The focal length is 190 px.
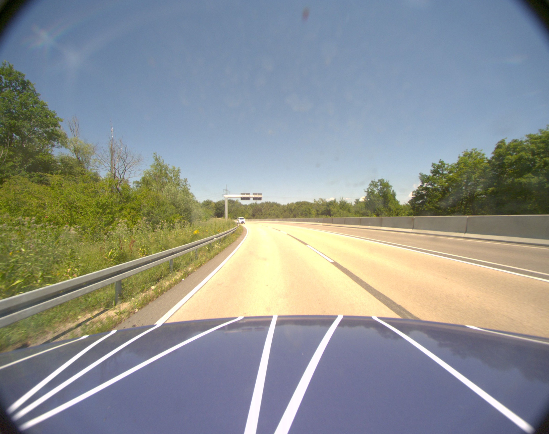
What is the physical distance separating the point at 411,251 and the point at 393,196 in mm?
28111

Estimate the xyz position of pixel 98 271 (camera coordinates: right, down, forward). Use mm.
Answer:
(-4640, 1368, 5048)

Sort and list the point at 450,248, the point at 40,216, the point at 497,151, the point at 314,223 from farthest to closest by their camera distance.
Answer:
the point at 314,223 → the point at 497,151 → the point at 40,216 → the point at 450,248

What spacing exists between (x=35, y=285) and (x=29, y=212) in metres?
9.57

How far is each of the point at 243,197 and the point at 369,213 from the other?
33.0m

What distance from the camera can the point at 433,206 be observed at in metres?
22.1

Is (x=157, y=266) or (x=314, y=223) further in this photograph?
(x=314, y=223)

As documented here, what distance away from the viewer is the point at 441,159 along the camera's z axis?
22.7 m

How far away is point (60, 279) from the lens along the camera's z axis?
169 inches

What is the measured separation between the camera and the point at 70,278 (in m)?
4.49

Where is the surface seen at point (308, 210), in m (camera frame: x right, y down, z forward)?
(10.42, -2.76, 60.51)

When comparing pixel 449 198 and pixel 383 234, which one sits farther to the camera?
pixel 449 198

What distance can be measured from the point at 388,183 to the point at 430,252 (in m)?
31.7

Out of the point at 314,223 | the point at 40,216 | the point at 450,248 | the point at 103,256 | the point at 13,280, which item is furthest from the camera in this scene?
the point at 314,223

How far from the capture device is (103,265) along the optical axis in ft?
17.4

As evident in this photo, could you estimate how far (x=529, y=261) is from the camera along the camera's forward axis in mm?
5650

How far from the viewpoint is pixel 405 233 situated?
14082mm

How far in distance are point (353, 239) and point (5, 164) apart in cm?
2306

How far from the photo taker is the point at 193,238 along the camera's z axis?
12808 mm

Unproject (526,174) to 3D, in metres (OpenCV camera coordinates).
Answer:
(16.64, -2.97, 12.77)

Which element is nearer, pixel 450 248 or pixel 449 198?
pixel 450 248

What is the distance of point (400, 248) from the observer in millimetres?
8765

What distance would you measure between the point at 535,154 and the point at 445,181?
8130mm
